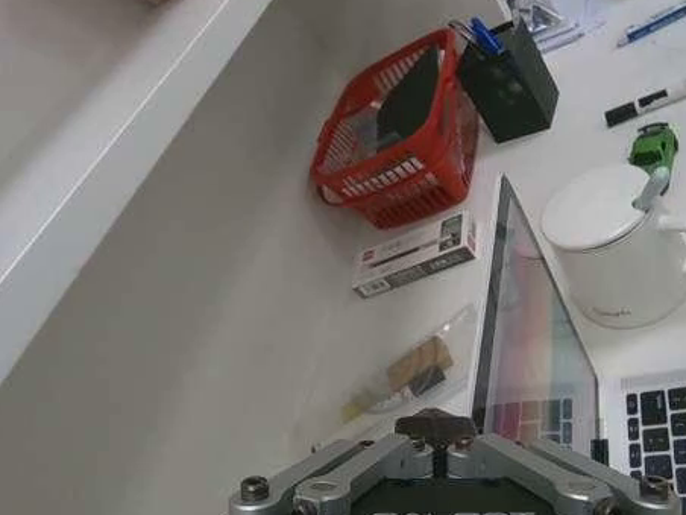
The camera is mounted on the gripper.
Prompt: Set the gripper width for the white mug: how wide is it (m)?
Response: ~0.119 meters

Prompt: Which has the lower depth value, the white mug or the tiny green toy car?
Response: the white mug

